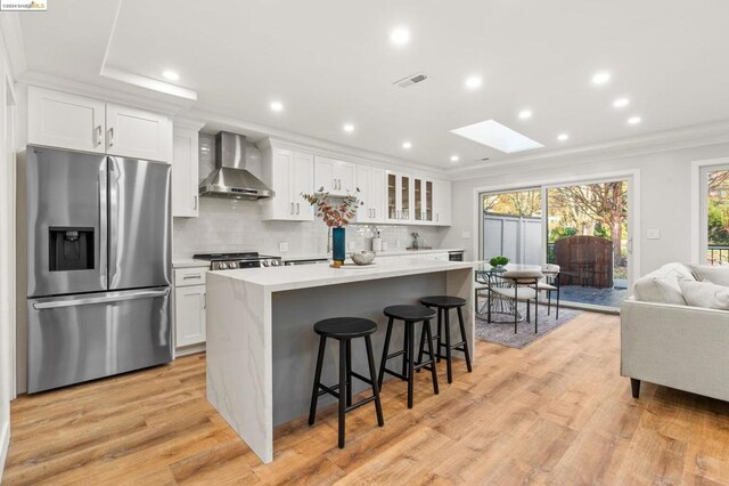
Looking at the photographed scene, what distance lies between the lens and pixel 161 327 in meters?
3.23

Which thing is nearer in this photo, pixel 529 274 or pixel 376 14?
pixel 376 14

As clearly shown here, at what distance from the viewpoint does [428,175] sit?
21.9ft

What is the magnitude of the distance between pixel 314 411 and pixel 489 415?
44.3 inches

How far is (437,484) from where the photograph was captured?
1688 mm

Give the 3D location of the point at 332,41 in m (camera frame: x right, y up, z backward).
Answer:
(-0.22, 1.35, -2.41)

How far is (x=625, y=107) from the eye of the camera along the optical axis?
11.8 ft

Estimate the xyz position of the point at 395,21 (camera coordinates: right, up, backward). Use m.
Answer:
(0.19, 1.35, -2.18)

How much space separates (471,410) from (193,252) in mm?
3321

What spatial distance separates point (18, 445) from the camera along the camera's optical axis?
2012 millimetres

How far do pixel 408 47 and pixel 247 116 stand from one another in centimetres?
212

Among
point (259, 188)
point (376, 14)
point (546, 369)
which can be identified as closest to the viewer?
point (376, 14)

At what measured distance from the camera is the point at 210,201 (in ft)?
13.9

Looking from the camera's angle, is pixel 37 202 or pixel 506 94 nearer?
pixel 37 202

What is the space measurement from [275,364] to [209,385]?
0.66 metres

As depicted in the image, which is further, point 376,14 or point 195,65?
point 195,65

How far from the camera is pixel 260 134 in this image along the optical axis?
4297 millimetres

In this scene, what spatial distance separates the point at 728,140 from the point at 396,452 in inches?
209

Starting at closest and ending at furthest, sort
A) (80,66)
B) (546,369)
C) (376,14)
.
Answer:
(376,14) → (80,66) → (546,369)

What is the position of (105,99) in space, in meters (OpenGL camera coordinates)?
(-2.17, 1.20, -3.01)

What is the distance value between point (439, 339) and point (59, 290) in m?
3.00

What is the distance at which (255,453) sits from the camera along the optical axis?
1.93 metres

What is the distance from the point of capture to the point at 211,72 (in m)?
2.84
